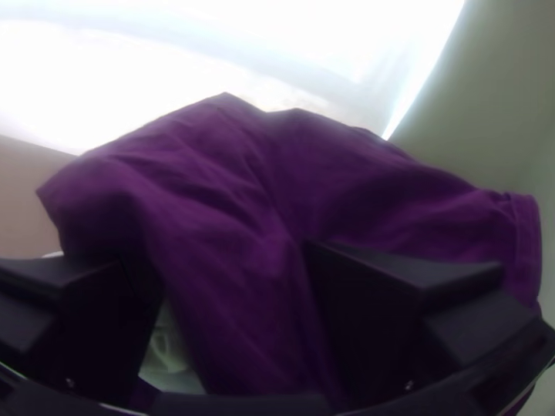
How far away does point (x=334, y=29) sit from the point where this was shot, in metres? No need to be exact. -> 0.41 metres
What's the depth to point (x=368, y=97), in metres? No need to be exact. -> 0.53 metres
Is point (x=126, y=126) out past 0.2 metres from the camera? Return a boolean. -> true
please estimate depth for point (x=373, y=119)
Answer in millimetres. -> 571 millimetres
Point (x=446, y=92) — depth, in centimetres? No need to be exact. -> 49 centimetres
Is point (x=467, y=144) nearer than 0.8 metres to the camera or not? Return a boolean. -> true
